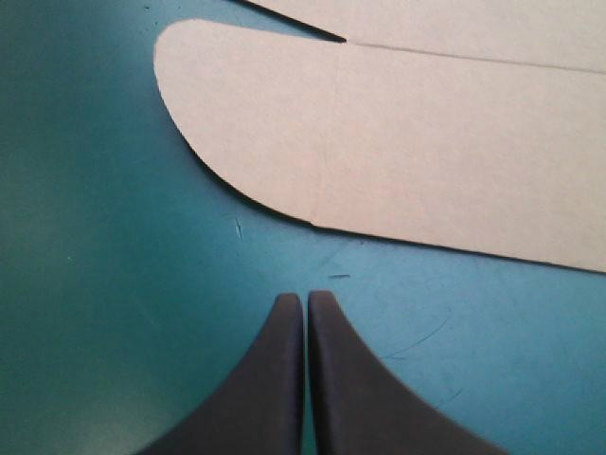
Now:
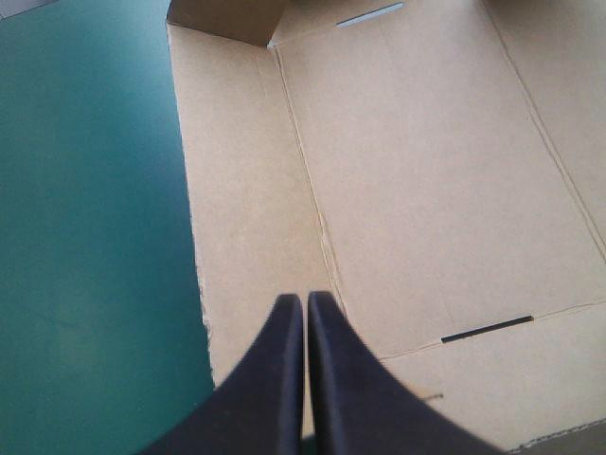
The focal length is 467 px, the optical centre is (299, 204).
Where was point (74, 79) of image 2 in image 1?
out of view
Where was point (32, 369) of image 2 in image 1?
out of view
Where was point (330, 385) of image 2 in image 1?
on the gripper
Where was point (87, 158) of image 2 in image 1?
out of view
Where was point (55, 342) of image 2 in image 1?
out of view
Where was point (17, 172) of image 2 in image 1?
out of view
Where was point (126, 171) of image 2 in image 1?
out of view
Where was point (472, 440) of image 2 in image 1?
on the gripper
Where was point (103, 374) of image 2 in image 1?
out of view
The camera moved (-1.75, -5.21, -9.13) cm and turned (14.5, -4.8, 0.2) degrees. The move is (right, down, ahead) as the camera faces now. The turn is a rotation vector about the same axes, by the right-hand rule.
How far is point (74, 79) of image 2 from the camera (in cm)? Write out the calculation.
Same point in image 1: out of view, so can't triangulate
Depth: about 49.7 cm
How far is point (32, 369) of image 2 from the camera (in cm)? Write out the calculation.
Same point in image 1: out of view, so can't triangulate
Depth: about 32.8 cm
